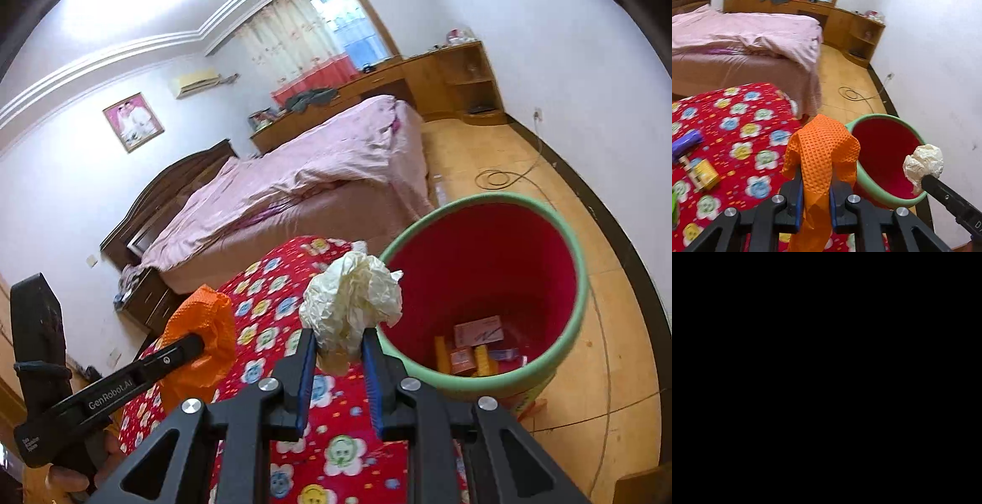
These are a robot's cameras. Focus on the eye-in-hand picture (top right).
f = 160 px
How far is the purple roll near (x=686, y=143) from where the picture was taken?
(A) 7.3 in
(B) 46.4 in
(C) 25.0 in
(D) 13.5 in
A

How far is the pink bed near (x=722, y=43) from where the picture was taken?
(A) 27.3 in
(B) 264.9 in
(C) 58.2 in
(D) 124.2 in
A

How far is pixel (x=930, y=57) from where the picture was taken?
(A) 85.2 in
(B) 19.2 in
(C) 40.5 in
C

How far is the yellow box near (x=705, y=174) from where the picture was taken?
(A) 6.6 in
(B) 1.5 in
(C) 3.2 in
A

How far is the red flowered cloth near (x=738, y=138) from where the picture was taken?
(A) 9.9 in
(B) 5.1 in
A

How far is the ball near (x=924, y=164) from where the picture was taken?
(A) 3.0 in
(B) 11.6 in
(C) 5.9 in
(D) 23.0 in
C

